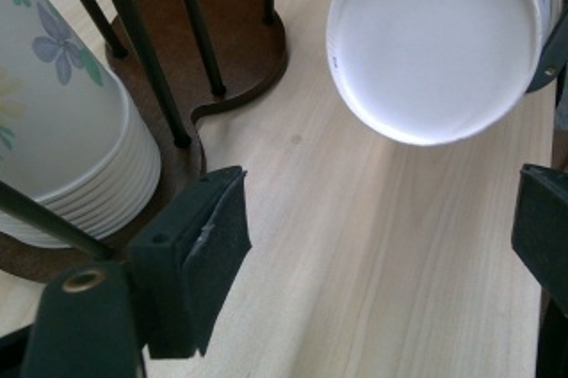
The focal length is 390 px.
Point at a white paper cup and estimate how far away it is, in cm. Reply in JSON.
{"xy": [442, 16], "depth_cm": 9.5}
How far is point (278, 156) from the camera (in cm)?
21.8
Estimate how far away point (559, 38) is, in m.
0.126
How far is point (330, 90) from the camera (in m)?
0.244
